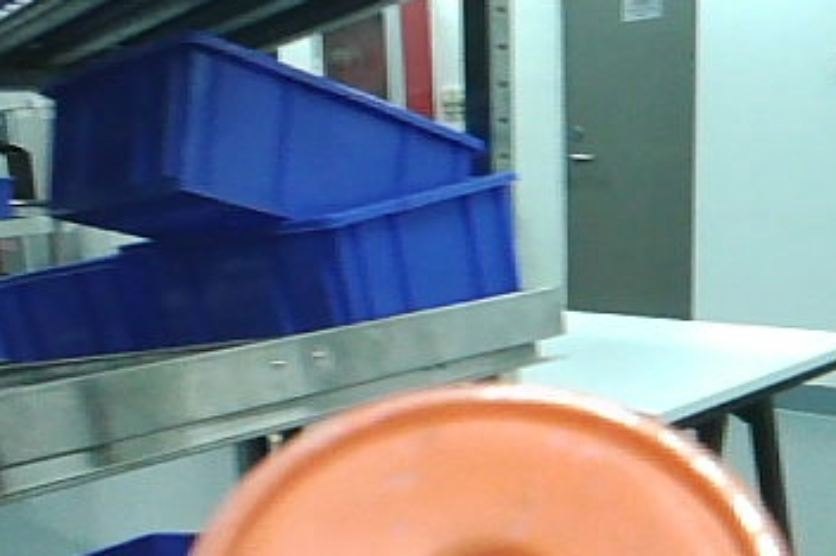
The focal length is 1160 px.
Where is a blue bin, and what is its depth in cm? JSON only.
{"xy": [191, 134], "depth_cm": 111.7}
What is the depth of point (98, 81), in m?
1.237
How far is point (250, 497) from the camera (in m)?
0.092
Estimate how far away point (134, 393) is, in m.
0.988
